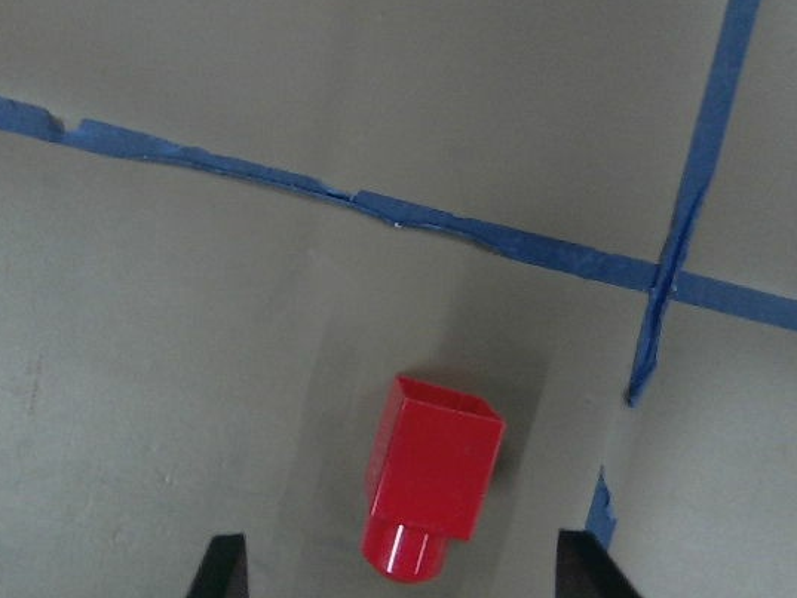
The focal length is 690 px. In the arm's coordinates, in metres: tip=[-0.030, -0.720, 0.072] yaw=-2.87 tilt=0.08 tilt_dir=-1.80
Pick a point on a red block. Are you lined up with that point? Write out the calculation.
Red block: pixel (440, 437)
Going straight down, the gripper lands at: (385, 509)
Offset right in the picture ~ 0.016 m
Offset up in the picture ~ 0.020 m
Picture right, in the arm's axes = (cos(yaw), sin(yaw)) = (cos(-2.87), sin(-2.87)) = (-0.963, -0.268)
Picture up, in the arm's axes = (-sin(yaw), cos(yaw)) = (0.268, -0.963)
Move = offset right * picture right + offset up * picture up = 0.016 * (-0.963, -0.268) + 0.020 * (0.268, -0.963) = (-0.010, -0.024) m
Goal = tip + move = (-0.030, -0.720) + (-0.010, -0.024) = (-0.040, -0.744) m
Distance to move = sqrt((-0.010)**2 + (-0.024)**2) = 0.026 m
Lined up (within 0.02 m)? 0.026 >= 0.02, so no
